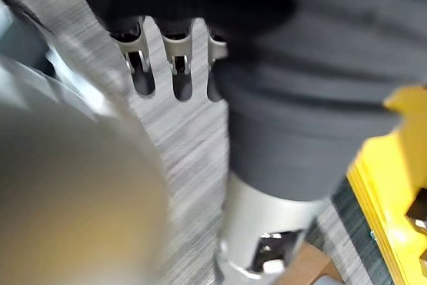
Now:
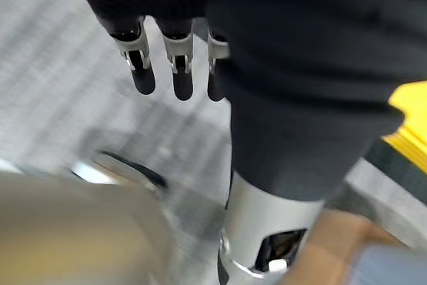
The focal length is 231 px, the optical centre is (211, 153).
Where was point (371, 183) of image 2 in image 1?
[330, 223]
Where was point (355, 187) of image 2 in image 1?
[319, 226]
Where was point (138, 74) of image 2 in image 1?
on the gripper
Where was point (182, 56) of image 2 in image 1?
on the gripper
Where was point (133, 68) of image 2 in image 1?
on the gripper
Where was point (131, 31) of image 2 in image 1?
on the gripper
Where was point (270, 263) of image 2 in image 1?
on the gripper
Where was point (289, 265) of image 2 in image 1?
on the gripper
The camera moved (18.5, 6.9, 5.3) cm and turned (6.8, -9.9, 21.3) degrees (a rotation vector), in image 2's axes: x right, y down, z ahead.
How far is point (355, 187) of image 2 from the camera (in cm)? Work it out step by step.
In image 1: (319, 226)
Lens distortion: small
With the camera's turn undone = (319, 226) rotated by (-6.8, 9.9, -21.3) degrees = (406, 207)
Disparity in x = 406 − 355 = 51 px
Pixels from centre = 406 − 211 = 195 px
Depth = (focal length × move right − pixels from centre × move ahead) / disparity = (231 × 18.5 − 195 × 5.3) / 51 = (4273.5 − 1033.5) / 51 = 3240 / 51 = 63.5 cm
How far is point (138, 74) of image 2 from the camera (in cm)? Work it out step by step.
In image 1: it moves with the camera, so can't triangulate
Depth ≈ 16.8 cm
